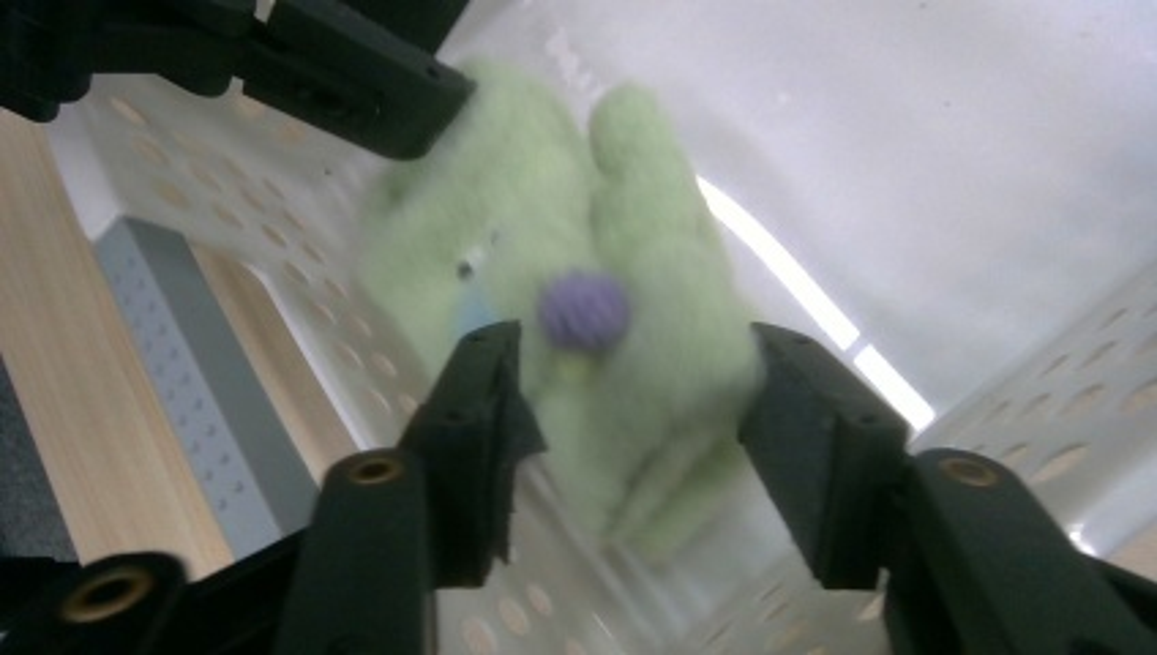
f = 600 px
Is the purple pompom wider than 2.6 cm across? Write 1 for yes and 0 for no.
0
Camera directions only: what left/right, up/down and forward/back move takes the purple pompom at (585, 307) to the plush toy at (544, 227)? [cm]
0.7 cm left, 1.4 cm up, 0.9 cm forward.
